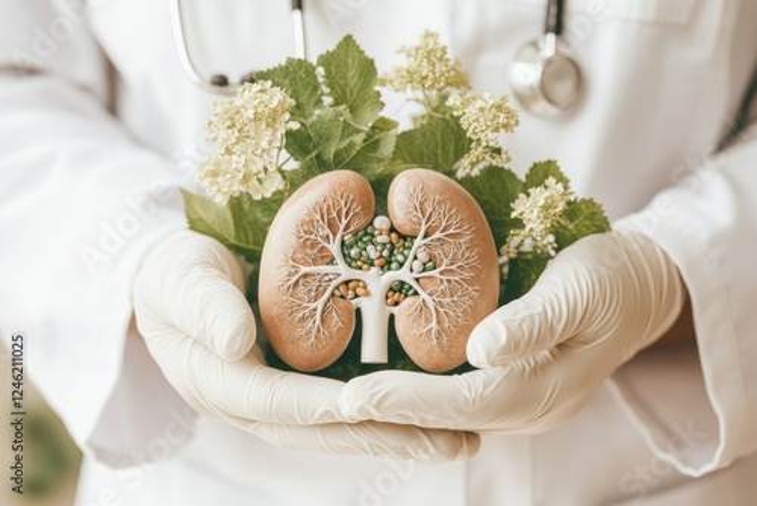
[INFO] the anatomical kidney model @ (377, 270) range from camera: 68.1 centimeters.
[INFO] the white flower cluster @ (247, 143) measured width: 4.0 centimeters.
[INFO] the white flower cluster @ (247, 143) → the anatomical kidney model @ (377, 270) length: 9.2 centimeters.
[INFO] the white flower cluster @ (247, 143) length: 6.6 centimeters.
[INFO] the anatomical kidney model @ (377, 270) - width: 12.1 centimeters.
